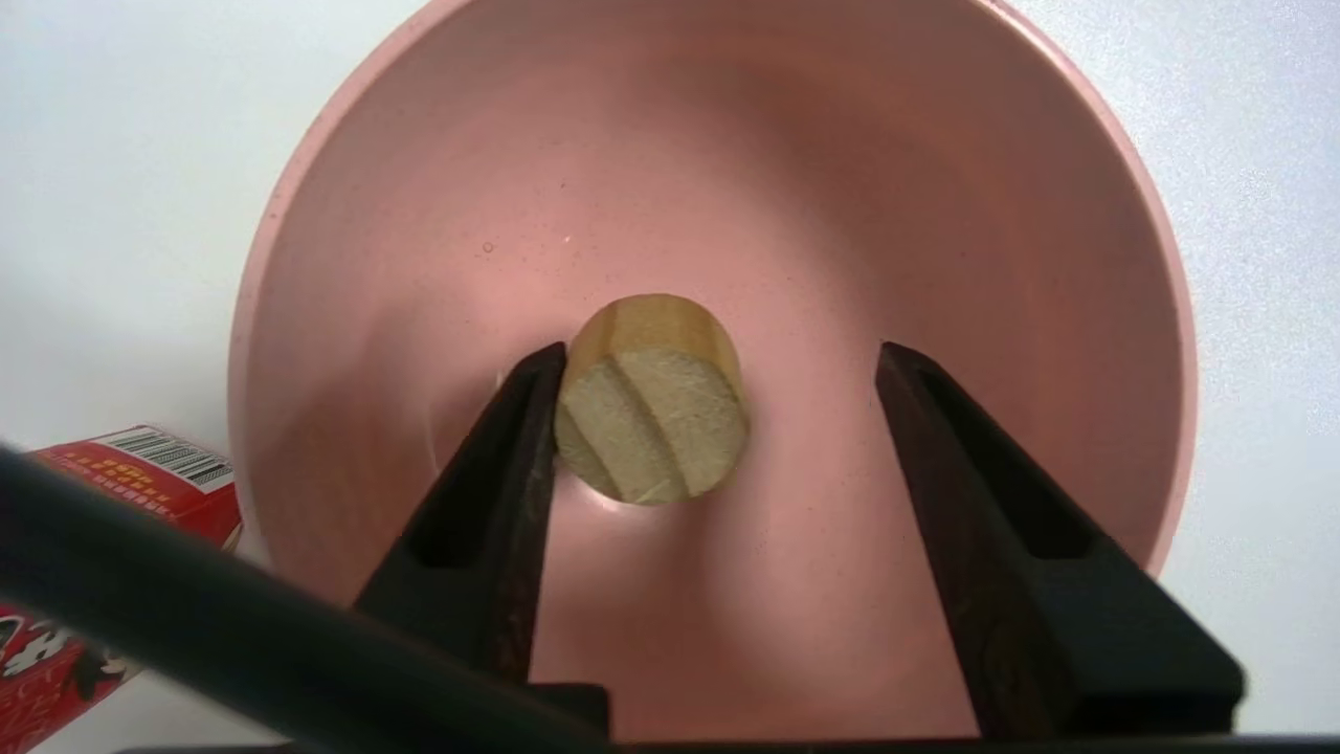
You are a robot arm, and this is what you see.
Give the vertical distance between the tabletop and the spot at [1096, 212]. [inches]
about 2.8 inches

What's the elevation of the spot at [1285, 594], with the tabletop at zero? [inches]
about 0.0 inches

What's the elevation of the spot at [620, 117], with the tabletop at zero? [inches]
about 1.4 inches

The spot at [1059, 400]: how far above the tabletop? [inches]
about 2.2 inches

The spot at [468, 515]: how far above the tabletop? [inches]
about 3.3 inches

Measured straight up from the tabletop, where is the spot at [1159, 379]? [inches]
about 2.9 inches

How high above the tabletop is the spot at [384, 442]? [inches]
about 1.7 inches

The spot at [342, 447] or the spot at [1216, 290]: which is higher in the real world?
the spot at [342, 447]

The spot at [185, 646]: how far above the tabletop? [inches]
about 5.1 inches

